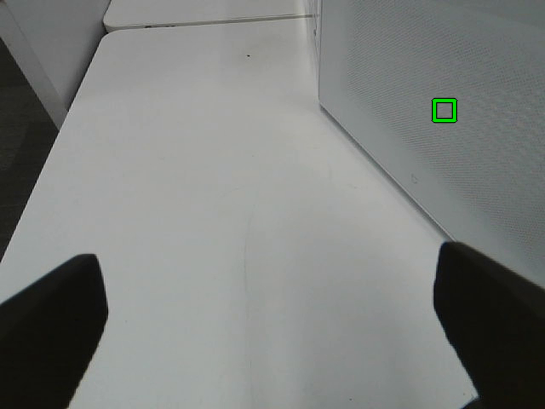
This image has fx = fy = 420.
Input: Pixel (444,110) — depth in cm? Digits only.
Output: 34.2
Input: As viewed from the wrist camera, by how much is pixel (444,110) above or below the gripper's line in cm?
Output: up by 0.8
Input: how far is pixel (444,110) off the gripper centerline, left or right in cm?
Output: right by 14.4
